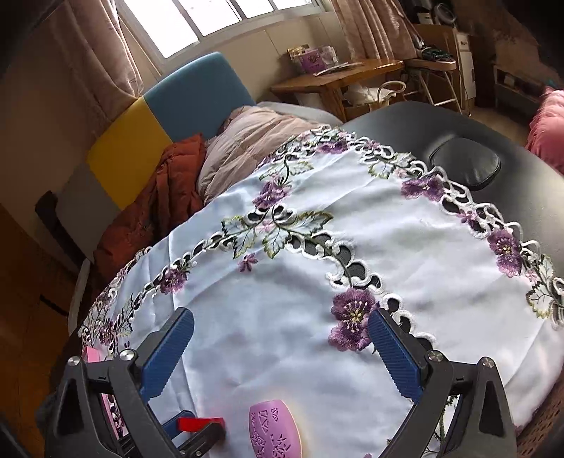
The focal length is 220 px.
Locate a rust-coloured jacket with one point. column 158, row 209
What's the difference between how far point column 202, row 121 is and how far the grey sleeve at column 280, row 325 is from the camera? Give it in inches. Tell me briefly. This image doesn't seem to have a grey sleeve in it.
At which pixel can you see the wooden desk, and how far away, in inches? column 338, row 78, 23.2 inches
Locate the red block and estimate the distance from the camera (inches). column 199, row 424, 5.8 inches
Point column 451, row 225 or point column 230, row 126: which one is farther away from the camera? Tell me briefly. It's point column 230, row 126.
